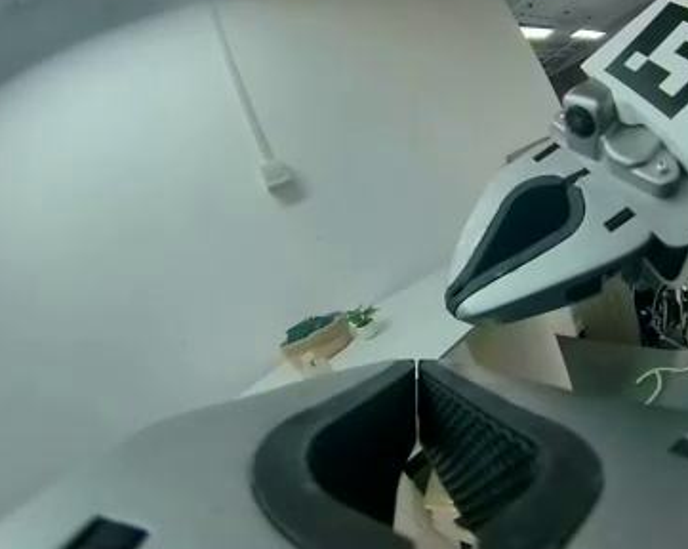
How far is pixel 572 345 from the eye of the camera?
4.095 ft

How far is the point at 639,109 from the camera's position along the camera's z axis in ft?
0.223

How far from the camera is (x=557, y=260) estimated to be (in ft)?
0.355

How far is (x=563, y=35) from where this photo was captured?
2526 millimetres

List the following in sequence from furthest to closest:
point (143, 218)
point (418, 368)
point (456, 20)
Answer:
point (456, 20)
point (143, 218)
point (418, 368)

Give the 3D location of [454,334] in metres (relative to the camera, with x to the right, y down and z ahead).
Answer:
(0.249, 0.147, 0.639)

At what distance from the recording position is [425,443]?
10.9cm

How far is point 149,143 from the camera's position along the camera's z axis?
895mm

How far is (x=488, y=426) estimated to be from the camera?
0.070 m

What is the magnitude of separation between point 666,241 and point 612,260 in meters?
0.025

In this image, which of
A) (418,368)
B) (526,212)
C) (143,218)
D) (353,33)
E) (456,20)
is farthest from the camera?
(456,20)

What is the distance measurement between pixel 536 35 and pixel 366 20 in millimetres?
2740

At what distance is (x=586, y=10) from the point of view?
203.9 centimetres

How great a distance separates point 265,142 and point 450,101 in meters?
0.918

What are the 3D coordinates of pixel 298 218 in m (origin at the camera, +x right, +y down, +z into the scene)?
(-0.168, -0.198, 1.039)

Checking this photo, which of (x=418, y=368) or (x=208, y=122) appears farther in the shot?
(x=208, y=122)

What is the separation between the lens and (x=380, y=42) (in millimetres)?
1070

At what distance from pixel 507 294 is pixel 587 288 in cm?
4.1

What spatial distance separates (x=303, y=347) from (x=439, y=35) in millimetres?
1635

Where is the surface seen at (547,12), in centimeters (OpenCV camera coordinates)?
(256.4, -341.5, 214.9)

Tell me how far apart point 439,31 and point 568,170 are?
167.6 centimetres

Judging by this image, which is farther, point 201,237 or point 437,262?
point 437,262

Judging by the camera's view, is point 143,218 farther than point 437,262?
No
